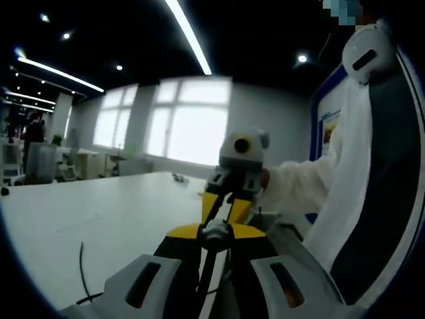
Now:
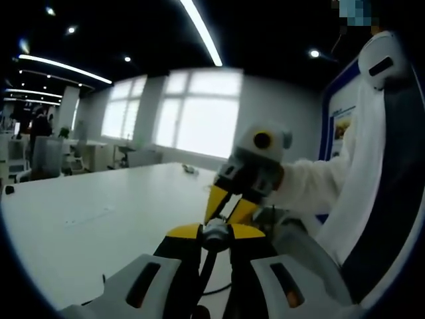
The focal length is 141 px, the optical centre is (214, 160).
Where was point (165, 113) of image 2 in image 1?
[156, 122]
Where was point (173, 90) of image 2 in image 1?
[163, 99]
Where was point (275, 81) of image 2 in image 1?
[263, 88]
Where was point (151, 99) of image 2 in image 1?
[142, 108]
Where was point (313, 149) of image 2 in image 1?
[302, 153]
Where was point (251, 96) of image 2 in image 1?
[240, 104]
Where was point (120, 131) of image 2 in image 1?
[112, 140]
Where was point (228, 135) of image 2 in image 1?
[217, 143]
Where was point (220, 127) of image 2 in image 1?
[210, 136]
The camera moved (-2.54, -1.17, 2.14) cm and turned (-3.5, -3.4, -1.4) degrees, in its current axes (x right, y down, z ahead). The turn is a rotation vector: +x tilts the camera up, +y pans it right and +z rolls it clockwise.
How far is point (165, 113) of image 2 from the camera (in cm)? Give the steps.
Same point in image 1: (156, 122)
Lens distortion: too large to triangulate
Depth ≈ 269.2 cm
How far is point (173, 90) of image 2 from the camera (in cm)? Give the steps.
Same point in image 1: (163, 99)
Lens distortion: too large to triangulate
Depth ≈ 263.7 cm
